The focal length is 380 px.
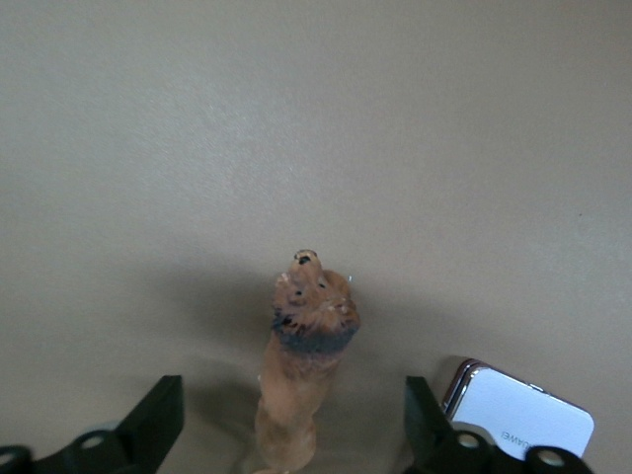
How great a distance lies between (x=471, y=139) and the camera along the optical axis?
0.669ft

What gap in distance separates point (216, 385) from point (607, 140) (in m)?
0.251

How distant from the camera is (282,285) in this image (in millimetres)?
141

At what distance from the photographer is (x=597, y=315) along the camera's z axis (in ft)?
0.707

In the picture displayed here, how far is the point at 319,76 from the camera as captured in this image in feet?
0.638

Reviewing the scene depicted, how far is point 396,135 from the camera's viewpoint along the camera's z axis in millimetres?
200

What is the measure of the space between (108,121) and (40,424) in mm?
153

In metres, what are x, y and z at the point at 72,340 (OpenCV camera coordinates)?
(-0.122, 0.049, 0.188)

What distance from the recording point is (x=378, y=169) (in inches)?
7.86

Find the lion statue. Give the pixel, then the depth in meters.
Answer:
(301, 379), 0.145 meters

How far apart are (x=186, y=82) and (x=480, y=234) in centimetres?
17.1

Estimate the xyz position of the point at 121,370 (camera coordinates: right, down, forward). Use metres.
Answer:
(-0.099, 0.065, 0.191)

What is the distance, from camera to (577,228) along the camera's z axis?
212mm

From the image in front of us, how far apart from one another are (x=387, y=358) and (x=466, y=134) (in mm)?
127

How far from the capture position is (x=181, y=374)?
0.194 m
